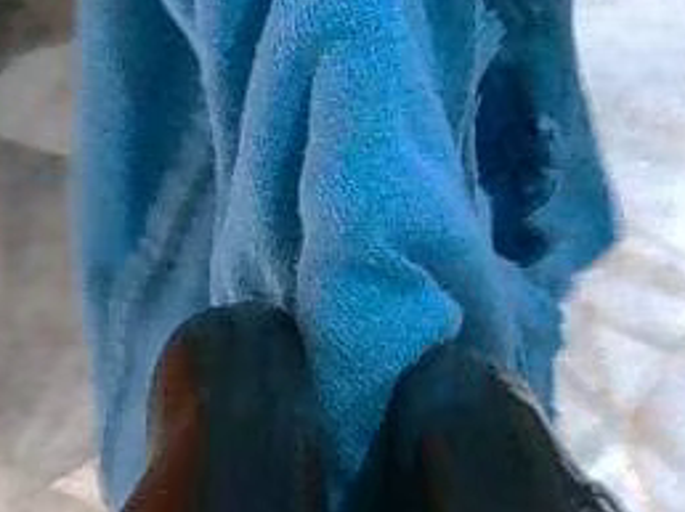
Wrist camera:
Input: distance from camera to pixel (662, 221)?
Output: It's roughly 88.9 centimeters from the lens.
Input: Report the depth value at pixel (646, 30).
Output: Depth: 98.4 centimeters.
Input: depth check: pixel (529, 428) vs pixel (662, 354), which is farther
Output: Pixel (662, 354) is the farther one.
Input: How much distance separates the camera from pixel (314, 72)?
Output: I'd estimate 9.3 centimeters.
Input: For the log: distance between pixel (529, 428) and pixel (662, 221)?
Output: Around 85.2 centimeters.
